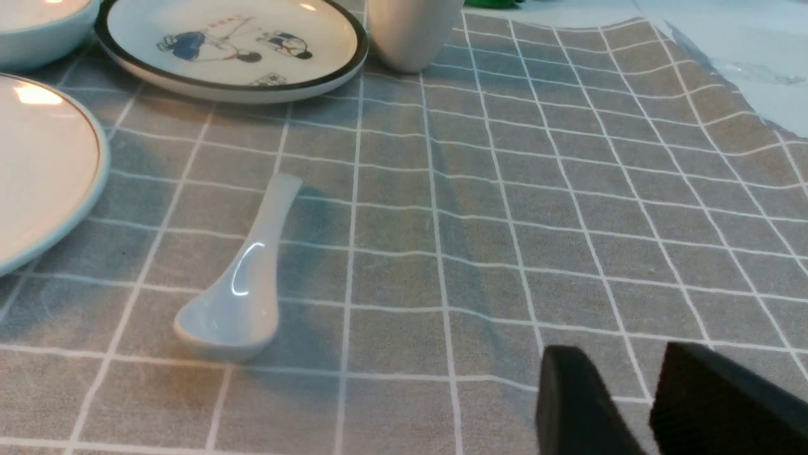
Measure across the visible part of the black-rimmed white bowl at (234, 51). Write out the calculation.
Actual span ≈ 17.4 cm
Edges: (106, 52), (367, 52)
Span in the image = 367 - 106 = 261 px
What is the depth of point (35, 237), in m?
0.266
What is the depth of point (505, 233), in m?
0.346
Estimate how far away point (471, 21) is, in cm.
57.0
